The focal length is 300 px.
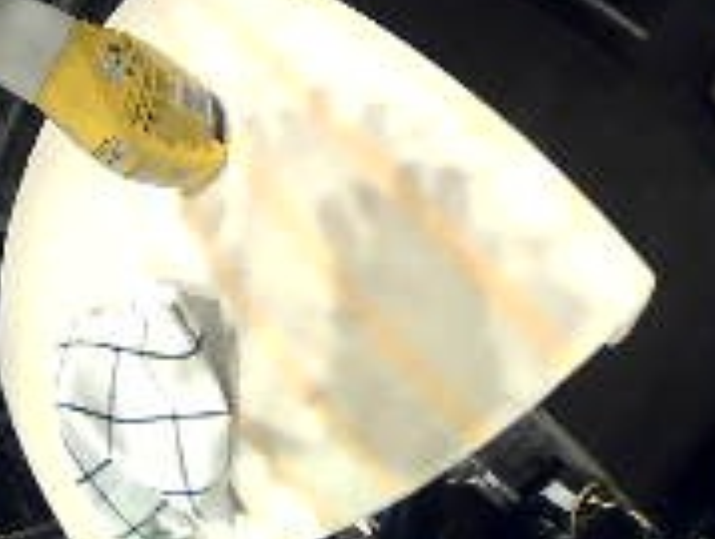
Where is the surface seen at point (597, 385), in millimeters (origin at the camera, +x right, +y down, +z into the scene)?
(649, 344, 639)

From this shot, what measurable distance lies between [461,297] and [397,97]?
136 mm

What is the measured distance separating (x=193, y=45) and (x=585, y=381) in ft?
3.510

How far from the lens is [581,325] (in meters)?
0.134

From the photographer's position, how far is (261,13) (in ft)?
0.781

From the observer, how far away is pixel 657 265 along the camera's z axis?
1.905 ft

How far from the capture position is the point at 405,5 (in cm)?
89.5

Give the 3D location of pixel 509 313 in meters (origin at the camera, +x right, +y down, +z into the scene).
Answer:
(0.081, 0.025, 0.149)

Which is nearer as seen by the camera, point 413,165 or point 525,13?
point 413,165

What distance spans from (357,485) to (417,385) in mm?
84

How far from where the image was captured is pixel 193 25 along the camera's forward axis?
0.283m

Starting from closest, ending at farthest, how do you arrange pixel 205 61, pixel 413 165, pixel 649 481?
1. pixel 413 165
2. pixel 205 61
3. pixel 649 481

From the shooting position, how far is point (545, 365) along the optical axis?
0.459ft

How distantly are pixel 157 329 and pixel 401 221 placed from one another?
6.72 inches

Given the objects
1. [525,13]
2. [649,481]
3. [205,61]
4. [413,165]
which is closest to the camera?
[413,165]

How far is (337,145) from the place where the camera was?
0.191 meters

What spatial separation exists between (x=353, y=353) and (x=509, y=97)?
93.6 centimetres

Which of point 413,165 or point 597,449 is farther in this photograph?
point 597,449

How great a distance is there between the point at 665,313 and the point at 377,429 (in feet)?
3.077

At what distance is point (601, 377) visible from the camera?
63.6 cm

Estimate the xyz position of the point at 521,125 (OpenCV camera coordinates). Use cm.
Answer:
(47.5, -43.0, 74.2)

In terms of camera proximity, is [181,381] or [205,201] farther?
[205,201]

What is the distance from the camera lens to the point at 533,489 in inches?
15.34
